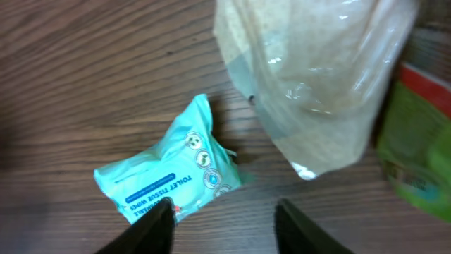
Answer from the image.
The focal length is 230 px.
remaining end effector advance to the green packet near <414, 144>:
2.9 centimeters
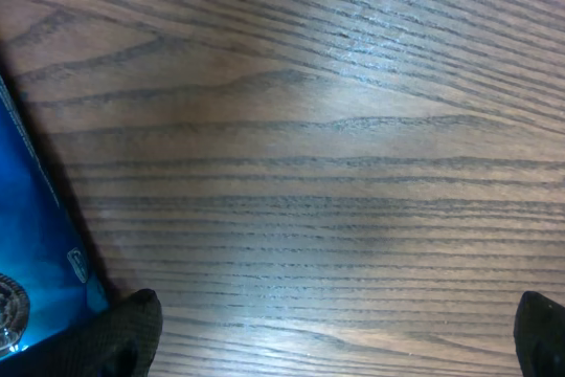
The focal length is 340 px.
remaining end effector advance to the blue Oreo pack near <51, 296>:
2.3 centimeters
